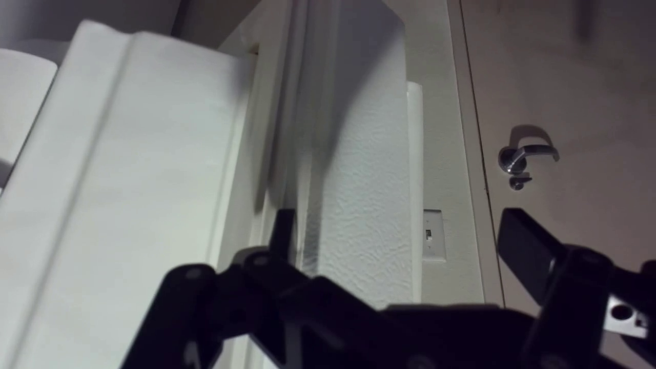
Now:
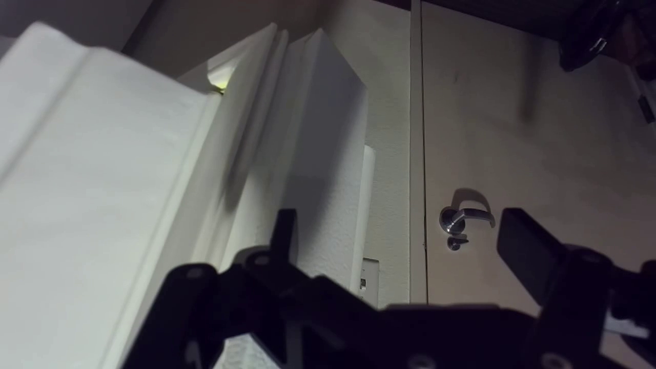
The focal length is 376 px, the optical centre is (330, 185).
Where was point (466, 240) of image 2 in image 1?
[529, 177]
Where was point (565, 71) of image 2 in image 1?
out of view
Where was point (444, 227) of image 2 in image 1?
[504, 168]
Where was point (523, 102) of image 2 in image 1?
[578, 21]
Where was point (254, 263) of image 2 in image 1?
on the gripper
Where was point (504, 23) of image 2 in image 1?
out of view
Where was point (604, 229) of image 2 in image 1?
out of view
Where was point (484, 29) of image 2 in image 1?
out of view
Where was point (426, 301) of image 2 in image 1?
[494, 243]
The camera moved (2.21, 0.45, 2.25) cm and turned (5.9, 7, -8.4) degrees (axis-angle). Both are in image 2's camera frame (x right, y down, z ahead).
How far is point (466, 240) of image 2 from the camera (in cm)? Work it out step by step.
Same point in image 1: (529, 177)
Lens distortion: small
Without the rotation = (529, 177) rotated by (-5.9, -7, 8.4) degrees = (471, 240)
Parallax in x = 471 − 466 = 5 px, too small to triangulate
Depth by eye ≈ 98.7 cm
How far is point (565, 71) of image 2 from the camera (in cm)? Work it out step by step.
Same point in image 1: out of view, so can't triangulate
Depth by eye ≈ 148.4 cm
